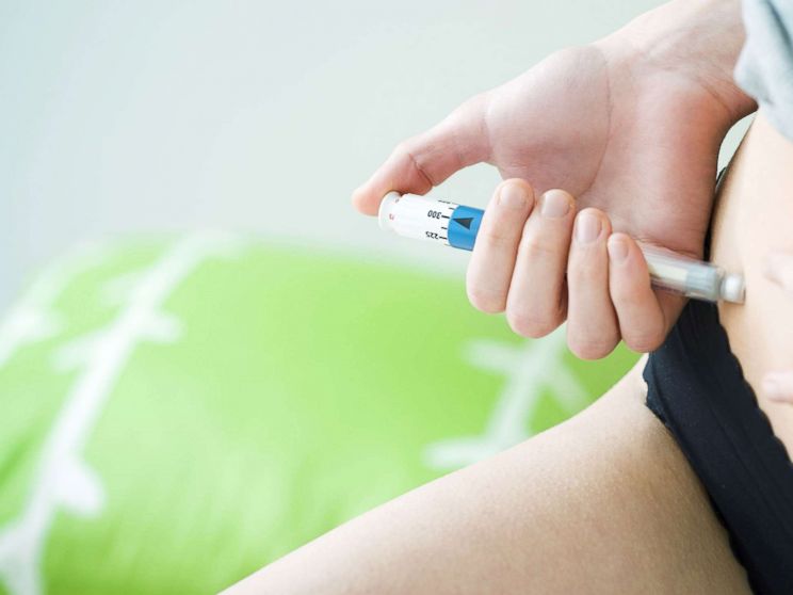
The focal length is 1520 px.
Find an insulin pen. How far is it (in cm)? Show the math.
Location: (468, 224)
Opposite edges: (378, 208), (743, 288)
Size in the image = √((743 - 378)² + (288 - 208)²) = 374 px
Physical size ≈ 14.3 cm
Distance = focal length × physical size / size in the image = 1520 × 14.3 / 374 = 58.1 cm
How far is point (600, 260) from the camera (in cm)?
54.5
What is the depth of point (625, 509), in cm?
54.5
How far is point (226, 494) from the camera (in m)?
0.791
